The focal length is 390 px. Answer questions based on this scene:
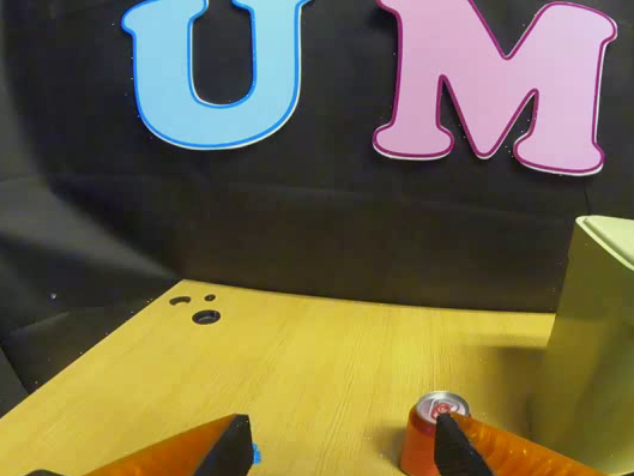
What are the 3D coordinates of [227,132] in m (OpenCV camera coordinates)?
(-0.144, -0.191, 0.580)

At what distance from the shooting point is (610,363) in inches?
8.77

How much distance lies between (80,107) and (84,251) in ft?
1.14

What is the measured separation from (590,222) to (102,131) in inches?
30.90

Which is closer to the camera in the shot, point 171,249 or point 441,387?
point 441,387

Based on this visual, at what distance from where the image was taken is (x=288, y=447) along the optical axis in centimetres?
38.4

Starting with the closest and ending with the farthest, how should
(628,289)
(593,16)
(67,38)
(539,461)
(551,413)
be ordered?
(539,461)
(628,289)
(551,413)
(593,16)
(67,38)

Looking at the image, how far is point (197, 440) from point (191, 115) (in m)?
0.58

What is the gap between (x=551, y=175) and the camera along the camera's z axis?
0.49m

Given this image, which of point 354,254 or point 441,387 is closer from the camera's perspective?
point 441,387

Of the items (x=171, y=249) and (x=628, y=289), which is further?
(x=171, y=249)

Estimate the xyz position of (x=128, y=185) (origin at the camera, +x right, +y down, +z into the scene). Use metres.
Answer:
(-0.362, -0.117, 0.670)

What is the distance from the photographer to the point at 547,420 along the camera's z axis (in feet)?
1.05

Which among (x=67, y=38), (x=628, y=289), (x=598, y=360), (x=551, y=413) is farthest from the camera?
(x=67, y=38)

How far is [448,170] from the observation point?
54.1cm

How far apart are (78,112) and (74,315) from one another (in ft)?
1.66

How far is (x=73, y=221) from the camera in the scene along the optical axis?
71.9 centimetres

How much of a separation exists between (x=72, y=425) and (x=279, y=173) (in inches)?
20.78

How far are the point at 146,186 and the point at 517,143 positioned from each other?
632mm

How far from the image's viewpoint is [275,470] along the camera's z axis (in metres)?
0.35

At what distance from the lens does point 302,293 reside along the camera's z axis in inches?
28.18

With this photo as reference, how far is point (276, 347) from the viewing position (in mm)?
587

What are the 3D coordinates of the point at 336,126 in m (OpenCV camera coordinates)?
(0.027, -0.189, 0.550)
